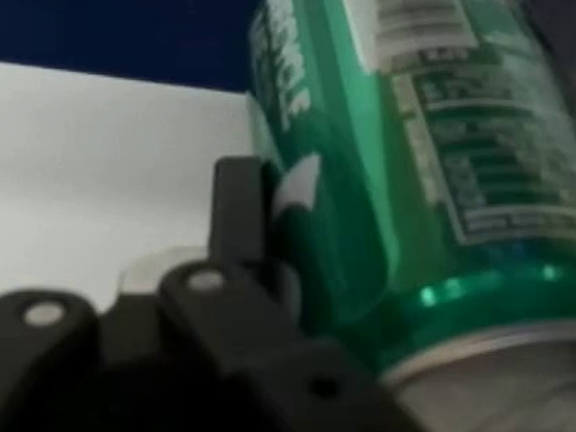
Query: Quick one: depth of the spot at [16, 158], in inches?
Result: Roughly 8.9 inches.
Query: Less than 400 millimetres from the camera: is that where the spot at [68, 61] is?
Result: yes
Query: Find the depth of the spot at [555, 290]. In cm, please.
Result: Maybe 11.5 centimetres.
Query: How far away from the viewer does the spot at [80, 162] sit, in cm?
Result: About 22.9 centimetres from the camera.
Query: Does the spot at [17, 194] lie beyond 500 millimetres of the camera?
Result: no
